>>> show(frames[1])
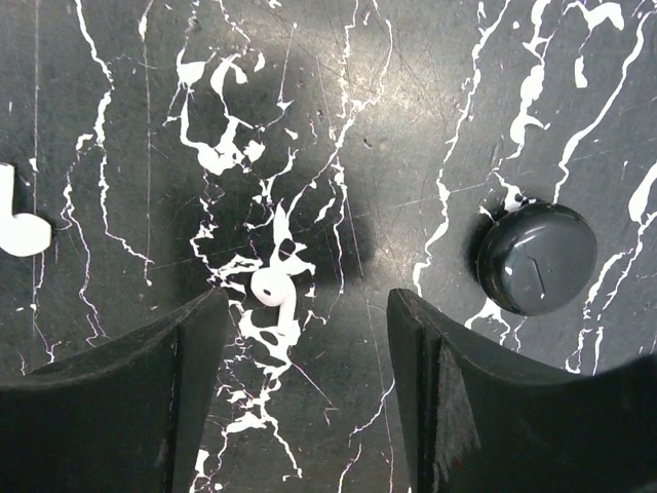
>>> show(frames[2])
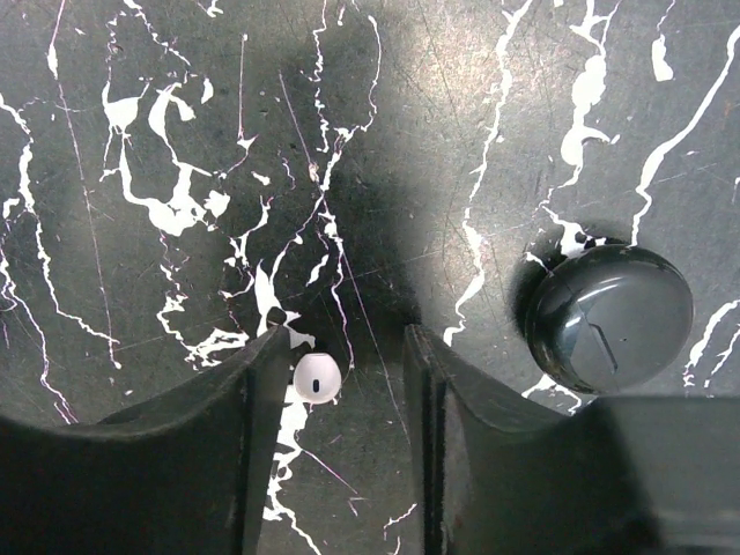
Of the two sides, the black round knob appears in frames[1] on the right.
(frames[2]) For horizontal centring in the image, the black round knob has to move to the left.
